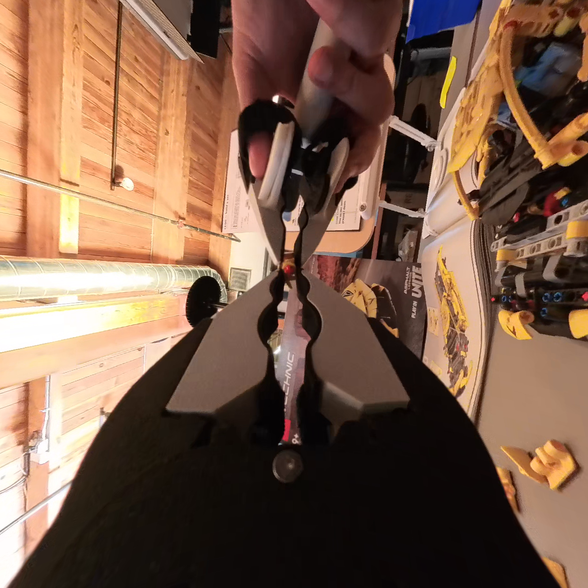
How far does the spot at x=135, y=243 lie from the point of view of this shot, in metres? Number only.
2.99

Estimate, in the real 3D scene, the distance from the spot at x=6, y=413 to the spot at x=545, y=190. [metres] Number only.
3.26

As seen in the photo, which lies farther from the camera: the spot at x=156, y=173 or the spot at x=32, y=408?
spot at x=156, y=173

Compute the depth of the spot at x=545, y=190 in camera coordinates. [metres] Number only.
0.14

Check whether the spot at x=33, y=424 lies at a greater depth than the spot at x=484, y=388.
yes

Tell me the distance between the camera and the spot at x=6, y=413. [metres] Number only.
2.00

